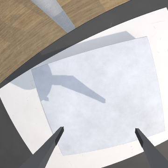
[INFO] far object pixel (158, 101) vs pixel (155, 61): Pixel (155, 61)
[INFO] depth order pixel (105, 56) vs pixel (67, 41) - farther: Pixel (67, 41)
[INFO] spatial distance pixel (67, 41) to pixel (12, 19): 130.9 centimetres
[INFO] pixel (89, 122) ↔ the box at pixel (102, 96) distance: 5.4 centimetres
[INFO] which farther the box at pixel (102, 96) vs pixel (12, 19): Pixel (12, 19)
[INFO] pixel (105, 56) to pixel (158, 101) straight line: 12.7 centimetres
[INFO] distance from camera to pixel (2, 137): 34.5 centimetres
